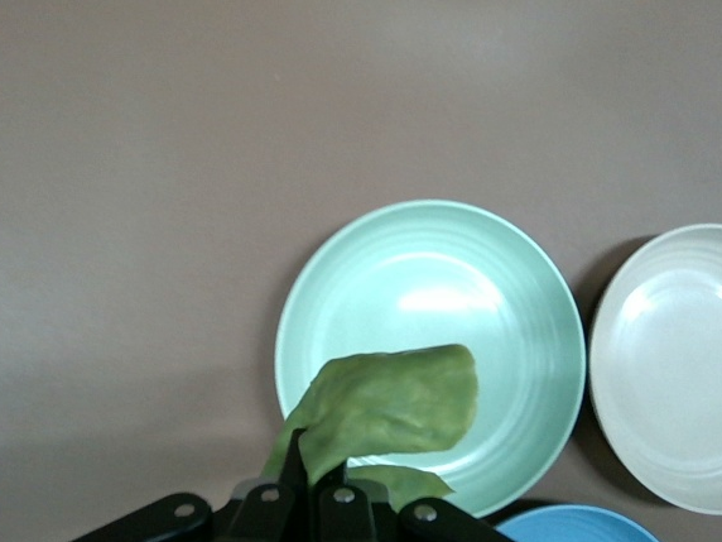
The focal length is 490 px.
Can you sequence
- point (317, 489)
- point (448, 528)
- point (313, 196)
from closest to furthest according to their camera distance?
point (448, 528)
point (317, 489)
point (313, 196)

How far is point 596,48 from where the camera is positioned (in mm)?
373

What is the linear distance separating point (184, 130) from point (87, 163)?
0.06 metres

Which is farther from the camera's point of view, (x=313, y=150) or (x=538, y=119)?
(x=538, y=119)

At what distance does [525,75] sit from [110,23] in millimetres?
283

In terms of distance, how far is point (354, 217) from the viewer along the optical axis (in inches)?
12.86

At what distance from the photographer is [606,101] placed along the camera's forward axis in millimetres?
371

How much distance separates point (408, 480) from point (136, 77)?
0.29 m

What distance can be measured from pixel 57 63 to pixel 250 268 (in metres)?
0.17

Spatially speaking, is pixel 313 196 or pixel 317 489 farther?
pixel 313 196

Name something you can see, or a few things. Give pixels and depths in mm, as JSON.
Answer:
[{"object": "lettuce", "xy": [385, 402], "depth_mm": 134}]

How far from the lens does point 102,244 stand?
0.966ft

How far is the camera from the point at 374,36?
0.34m

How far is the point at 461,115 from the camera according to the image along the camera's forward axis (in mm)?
348

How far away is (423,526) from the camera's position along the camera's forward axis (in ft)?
0.34

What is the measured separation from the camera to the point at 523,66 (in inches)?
14.19

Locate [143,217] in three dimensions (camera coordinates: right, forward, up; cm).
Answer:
(-13.5, 30.1, 3.3)

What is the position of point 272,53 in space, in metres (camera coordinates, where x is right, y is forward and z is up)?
(-0.059, 0.326, 0.144)
